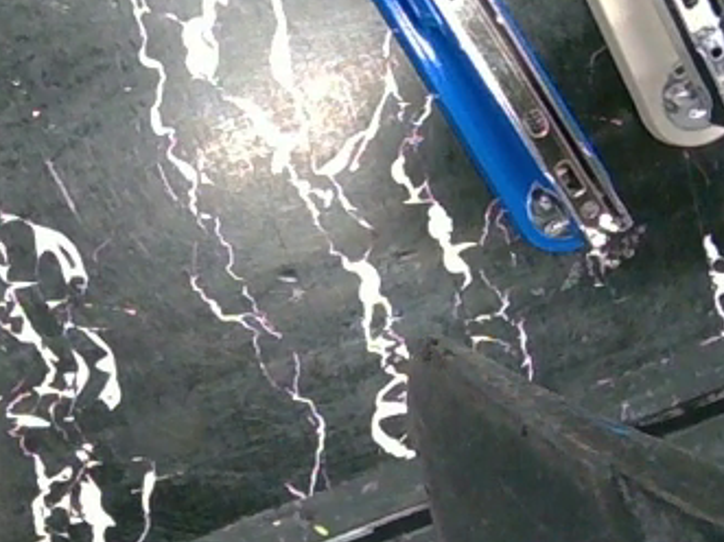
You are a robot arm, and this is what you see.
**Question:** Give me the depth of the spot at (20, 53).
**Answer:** The depth at the spot at (20, 53) is 302 millimetres.

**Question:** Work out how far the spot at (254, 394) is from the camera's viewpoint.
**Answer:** The camera sees the spot at (254, 394) at a depth of 370 millimetres.

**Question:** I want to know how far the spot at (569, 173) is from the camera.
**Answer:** The camera sees the spot at (569, 173) at a depth of 354 millimetres.

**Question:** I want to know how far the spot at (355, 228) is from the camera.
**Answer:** The spot at (355, 228) appears at a camera distance of 358 millimetres.

